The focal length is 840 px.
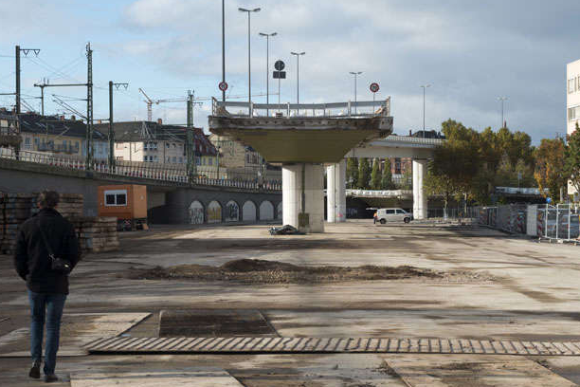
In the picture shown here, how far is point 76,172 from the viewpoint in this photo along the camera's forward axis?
246 feet

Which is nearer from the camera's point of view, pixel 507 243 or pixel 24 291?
pixel 24 291

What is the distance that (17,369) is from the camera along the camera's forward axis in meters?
8.38

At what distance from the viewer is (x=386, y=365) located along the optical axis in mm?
8653

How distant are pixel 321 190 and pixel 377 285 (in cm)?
3995

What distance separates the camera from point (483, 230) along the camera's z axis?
215ft

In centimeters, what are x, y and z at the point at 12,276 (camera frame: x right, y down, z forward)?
(-752, 226, 2220)

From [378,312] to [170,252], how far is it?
21.0 m

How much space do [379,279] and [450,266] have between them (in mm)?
5584

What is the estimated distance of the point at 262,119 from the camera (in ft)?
169

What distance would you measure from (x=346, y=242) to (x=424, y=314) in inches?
1151

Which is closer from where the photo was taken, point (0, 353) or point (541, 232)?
point (0, 353)

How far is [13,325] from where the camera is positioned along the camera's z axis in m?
12.2

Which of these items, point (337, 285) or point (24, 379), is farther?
point (337, 285)

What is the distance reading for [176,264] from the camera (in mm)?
26674

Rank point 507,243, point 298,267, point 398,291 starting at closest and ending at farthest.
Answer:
1. point 398,291
2. point 298,267
3. point 507,243

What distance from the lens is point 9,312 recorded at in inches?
550

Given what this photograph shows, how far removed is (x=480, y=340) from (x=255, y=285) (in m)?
9.35

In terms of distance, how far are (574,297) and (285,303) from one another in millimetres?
5611

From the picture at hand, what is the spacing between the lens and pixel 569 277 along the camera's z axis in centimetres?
2122

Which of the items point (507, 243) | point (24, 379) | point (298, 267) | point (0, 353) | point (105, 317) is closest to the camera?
point (24, 379)

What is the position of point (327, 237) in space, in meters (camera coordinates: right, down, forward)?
(2.15, 2.56, 49.06)

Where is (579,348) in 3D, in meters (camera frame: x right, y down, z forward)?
(3.31, 1.78, 9.96)
